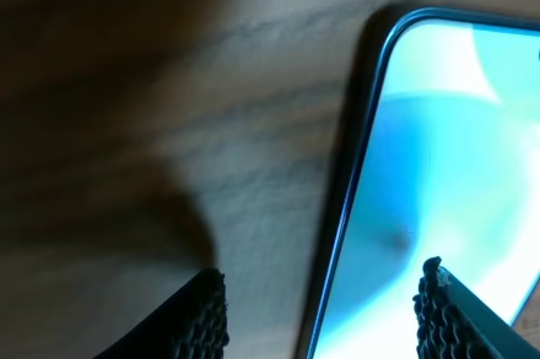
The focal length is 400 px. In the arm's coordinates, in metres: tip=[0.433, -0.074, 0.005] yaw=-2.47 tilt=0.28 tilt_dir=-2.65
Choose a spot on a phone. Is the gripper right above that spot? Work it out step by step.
Phone: pixel (503, 98)
Spot straight below the gripper: (295, 257)
Gap right in the picture: about 0.046 m
Gap up in the picture: about 0.044 m
Picture right, in the arm's axes = (cos(yaw), sin(yaw)) = (cos(-2.47), sin(-2.47)) = (-0.783, -0.622)
Picture up, in the arm's axes = (-sin(yaw), cos(yaw)) = (0.622, -0.783)
Move = gap right * picture right + gap up * picture up = 0.046 * (-0.783, -0.622) + 0.044 * (0.622, -0.783) = (-0.009, -0.063) m
Target = tip + move = (0.433, -0.074) + (-0.009, -0.063) = (0.424, -0.137) m
Distance to move = sqrt((-0.009)^2 + (-0.063)^2) = 0.064 m
Lined up (within 0.02 m)? 0.064 >= 0.02, so no
